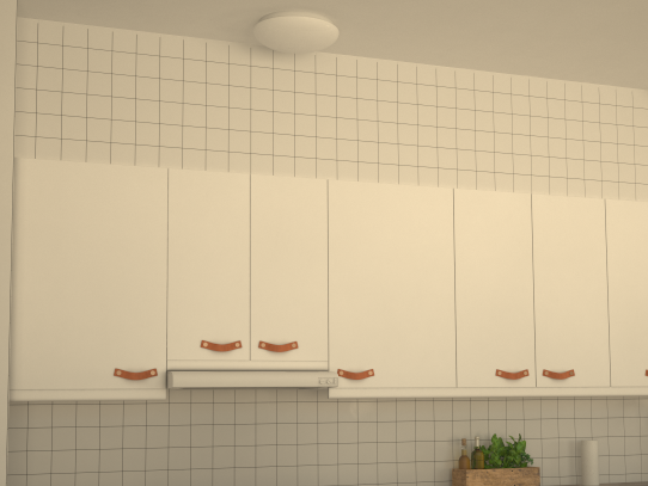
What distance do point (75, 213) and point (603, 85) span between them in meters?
2.59

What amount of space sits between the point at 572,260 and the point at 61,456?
2.46 metres

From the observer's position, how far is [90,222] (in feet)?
14.3

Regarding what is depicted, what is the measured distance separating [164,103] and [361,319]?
1233 millimetres

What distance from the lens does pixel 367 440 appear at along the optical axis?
4898mm

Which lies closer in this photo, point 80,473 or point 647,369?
point 80,473

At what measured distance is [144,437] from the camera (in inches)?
182

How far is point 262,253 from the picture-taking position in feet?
14.9

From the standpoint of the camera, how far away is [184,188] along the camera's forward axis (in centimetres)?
450

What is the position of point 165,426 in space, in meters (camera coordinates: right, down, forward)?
(-0.69, 0.80, 4.65)

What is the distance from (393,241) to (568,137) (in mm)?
1064

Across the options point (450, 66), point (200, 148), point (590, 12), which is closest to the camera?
point (590, 12)

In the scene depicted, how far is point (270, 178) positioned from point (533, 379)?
1.51 m

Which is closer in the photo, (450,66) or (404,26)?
(404,26)

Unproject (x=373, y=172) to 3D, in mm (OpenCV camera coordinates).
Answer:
(224, -314, 4761)

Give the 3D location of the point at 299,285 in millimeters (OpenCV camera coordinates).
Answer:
(-103, 186, 4573)

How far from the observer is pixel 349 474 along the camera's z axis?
15.9ft

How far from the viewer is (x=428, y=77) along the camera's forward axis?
16.1ft

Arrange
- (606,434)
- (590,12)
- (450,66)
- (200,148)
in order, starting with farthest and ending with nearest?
(606,434) > (450,66) > (200,148) > (590,12)

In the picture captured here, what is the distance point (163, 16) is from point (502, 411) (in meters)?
2.41

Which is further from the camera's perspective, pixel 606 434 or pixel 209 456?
pixel 606 434

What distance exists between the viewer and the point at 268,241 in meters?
4.56

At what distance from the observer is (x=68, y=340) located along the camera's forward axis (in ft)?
14.0
